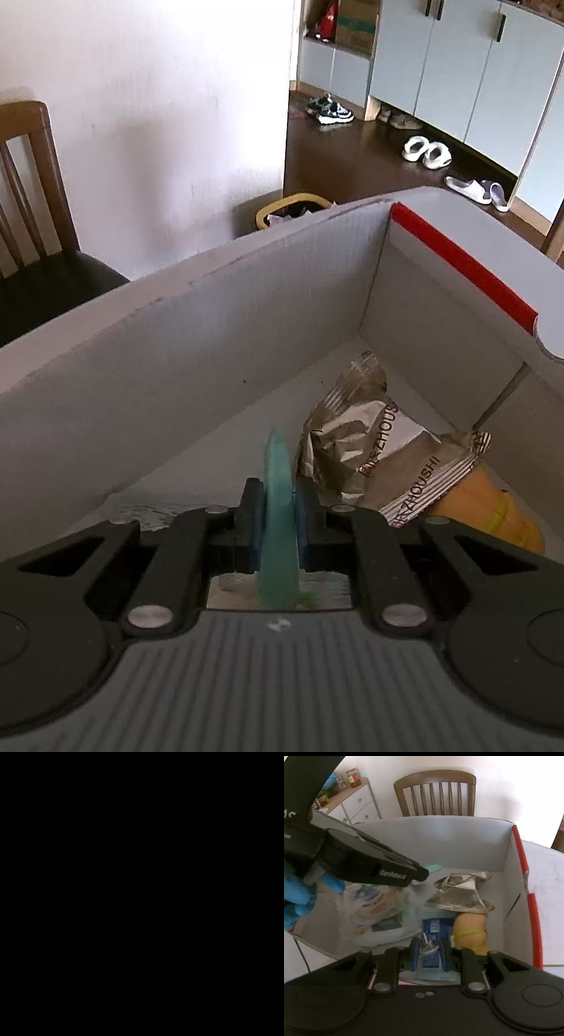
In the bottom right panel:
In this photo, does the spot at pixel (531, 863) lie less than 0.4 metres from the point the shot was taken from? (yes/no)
yes
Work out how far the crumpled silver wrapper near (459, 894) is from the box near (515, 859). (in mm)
around 89 millimetres
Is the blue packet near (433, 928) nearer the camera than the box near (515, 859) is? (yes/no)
no
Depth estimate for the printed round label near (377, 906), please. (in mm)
around 187 millimetres
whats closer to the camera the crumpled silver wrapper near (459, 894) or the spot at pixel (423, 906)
the crumpled silver wrapper near (459, 894)
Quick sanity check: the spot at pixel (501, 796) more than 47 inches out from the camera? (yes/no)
no
